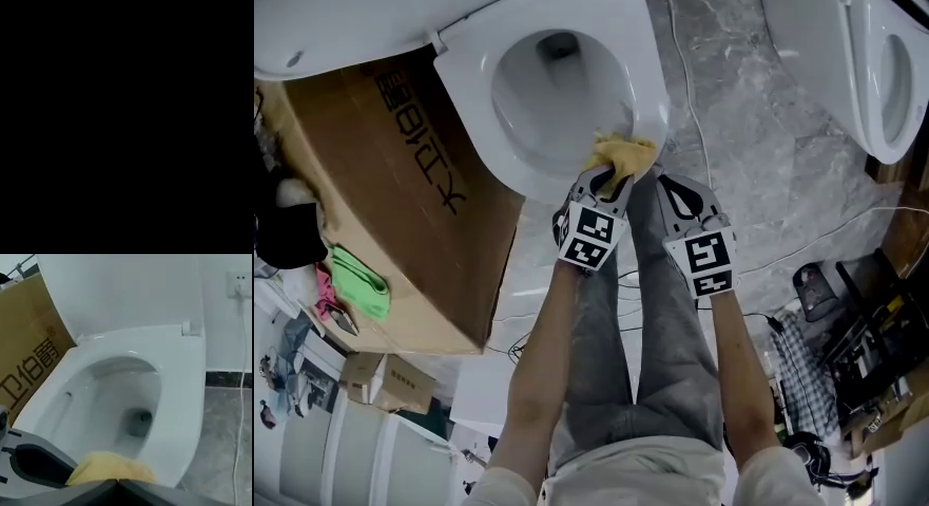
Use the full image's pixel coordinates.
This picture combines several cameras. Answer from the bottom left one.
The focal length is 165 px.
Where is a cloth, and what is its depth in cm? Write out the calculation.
Location: (107, 467)
Edge pixels: (75, 469), (146, 466)
Size in pixels = √((146 − 75)² + (469 − 466)²) = 71 px
Actual size ≈ 7.3 cm
Depth = focal length × actual size ÷ size in pixels = 165 × 7.3 ÷ 71 = 17.0 cm
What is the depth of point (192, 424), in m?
0.203
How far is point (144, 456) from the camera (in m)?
0.204
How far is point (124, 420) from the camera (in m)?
0.520
